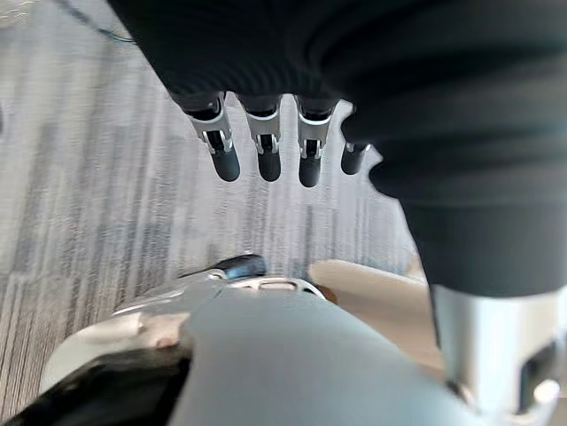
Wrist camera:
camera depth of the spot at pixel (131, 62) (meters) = 0.567
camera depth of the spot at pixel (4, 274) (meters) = 0.471
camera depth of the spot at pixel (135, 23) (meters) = 0.065
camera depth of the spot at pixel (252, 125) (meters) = 0.157
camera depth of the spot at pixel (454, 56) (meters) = 0.045
